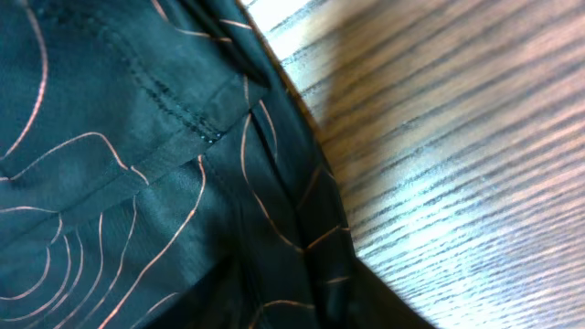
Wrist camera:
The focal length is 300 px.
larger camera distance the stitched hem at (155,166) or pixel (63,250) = pixel (63,250)
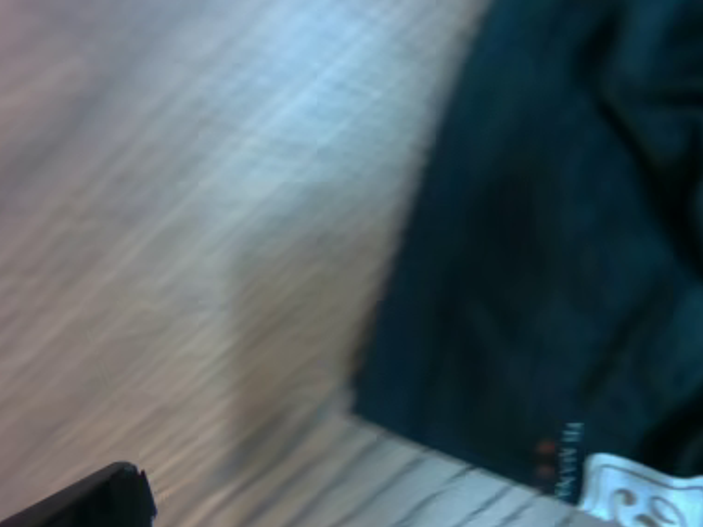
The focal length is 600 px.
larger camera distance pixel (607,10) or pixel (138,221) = pixel (138,221)
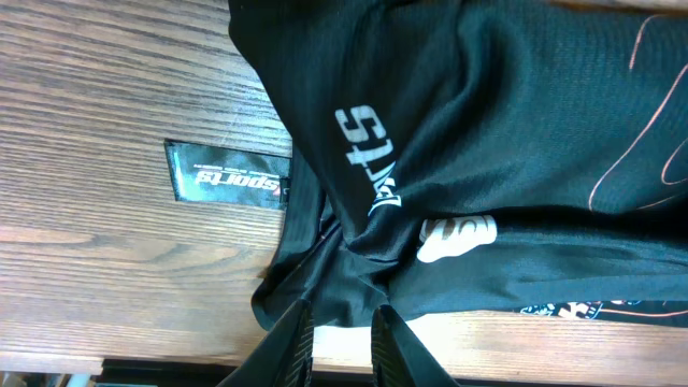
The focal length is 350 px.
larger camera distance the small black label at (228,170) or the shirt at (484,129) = the small black label
